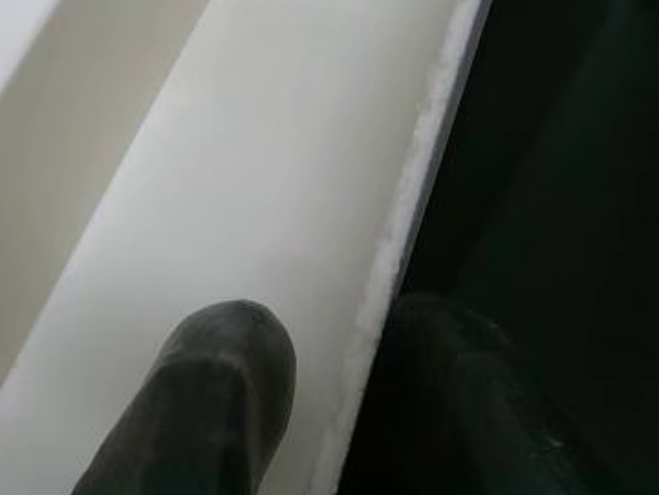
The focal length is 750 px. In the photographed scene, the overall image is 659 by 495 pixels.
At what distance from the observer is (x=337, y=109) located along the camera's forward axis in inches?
6.52

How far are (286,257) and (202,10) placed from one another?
0.08 meters

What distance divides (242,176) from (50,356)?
0.06 metres

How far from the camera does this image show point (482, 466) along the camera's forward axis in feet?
0.22

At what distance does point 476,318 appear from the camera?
0.08 meters

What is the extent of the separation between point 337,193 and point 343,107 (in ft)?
0.08

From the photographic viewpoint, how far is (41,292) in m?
0.15

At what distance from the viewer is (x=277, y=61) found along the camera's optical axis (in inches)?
7.03

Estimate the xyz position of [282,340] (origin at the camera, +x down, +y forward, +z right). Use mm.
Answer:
(11, 86, -6)

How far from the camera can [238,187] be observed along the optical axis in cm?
15.8

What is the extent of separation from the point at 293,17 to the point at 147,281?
8.0 centimetres

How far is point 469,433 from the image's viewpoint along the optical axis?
70mm

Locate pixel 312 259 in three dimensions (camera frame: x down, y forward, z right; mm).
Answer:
(2, 144, -4)

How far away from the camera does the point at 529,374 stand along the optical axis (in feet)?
0.24

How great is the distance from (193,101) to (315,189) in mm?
42

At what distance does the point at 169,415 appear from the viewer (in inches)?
2.63

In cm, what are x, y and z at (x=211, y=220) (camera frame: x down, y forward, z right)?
(-0.5, 15.4, -2.5)
